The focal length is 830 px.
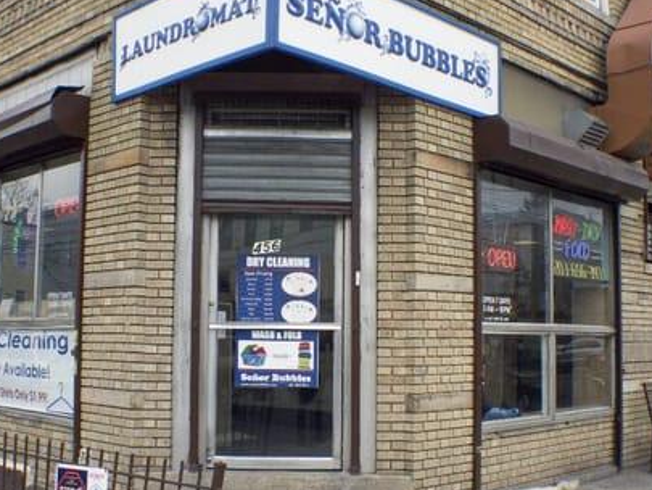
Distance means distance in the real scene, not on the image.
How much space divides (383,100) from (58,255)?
10.7 ft

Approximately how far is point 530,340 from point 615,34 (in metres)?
3.65

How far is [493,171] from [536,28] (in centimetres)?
161

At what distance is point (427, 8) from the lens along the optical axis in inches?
252

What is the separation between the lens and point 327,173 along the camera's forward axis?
6421 mm

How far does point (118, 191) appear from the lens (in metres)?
6.54

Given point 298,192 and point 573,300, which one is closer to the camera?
point 298,192

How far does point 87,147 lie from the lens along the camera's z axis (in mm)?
7019

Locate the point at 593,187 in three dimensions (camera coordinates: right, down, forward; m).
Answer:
(2.59, -0.55, 8.12)

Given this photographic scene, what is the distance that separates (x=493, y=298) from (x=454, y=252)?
2.77ft

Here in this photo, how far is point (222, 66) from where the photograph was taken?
6140 mm

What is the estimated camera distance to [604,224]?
9047 millimetres

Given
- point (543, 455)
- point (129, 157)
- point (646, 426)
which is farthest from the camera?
point (646, 426)

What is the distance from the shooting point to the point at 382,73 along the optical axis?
5.92 meters

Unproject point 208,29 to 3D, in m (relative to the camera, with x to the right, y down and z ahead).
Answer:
(-0.81, -1.47, 5.67)

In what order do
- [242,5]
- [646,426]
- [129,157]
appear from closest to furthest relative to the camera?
[242,5] < [129,157] < [646,426]

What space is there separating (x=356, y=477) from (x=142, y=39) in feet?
12.1

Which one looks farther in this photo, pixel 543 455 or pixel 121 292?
pixel 543 455

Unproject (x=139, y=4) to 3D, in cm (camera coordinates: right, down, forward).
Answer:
(-144, -185, 636)

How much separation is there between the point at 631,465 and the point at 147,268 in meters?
5.86

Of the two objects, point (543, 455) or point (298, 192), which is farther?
point (543, 455)

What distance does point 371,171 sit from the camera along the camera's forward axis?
6441mm

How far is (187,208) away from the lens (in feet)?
20.8
